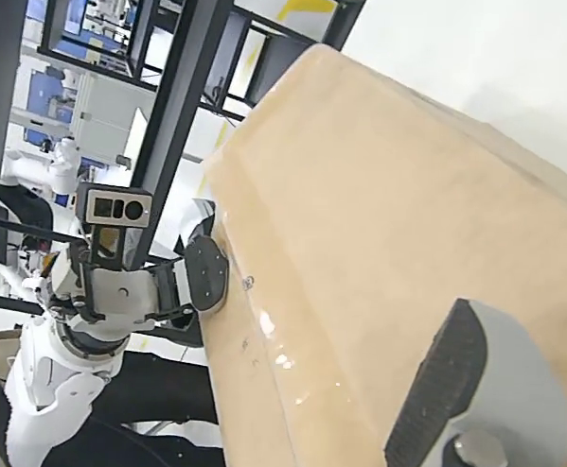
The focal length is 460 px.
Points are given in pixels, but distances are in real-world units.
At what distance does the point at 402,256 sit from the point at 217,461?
104.4 cm

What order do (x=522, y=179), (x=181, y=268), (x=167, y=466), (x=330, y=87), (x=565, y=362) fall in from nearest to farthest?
(x=565, y=362), (x=522, y=179), (x=330, y=87), (x=181, y=268), (x=167, y=466)

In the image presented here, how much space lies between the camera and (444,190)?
0.617 ft

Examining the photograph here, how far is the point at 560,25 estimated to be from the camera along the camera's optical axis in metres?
0.357

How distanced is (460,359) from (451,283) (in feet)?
0.287

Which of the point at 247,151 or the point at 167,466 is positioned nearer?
the point at 247,151

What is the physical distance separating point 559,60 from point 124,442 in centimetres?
95.1

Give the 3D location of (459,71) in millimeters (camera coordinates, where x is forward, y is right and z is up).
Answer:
(432, 152, 141)

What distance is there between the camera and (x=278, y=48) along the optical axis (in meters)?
1.863

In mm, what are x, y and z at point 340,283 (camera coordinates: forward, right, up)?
(209, 24, -24)

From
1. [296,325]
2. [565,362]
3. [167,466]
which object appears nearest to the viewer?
[565,362]

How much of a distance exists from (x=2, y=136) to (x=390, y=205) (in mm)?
969

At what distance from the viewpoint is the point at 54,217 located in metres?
1.611

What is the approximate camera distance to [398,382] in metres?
0.152

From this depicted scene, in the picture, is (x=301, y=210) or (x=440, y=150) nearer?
(x=440, y=150)

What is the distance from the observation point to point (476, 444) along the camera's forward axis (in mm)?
69

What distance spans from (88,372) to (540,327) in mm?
422

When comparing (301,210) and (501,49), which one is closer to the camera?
(301,210)

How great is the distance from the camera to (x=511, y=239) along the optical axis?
160mm

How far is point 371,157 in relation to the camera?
0.227 m

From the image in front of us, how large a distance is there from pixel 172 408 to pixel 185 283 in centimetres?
75.9

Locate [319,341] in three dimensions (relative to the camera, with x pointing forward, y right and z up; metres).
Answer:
(0.206, 0.015, -0.050)

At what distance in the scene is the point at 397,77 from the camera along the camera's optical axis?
0.498 meters
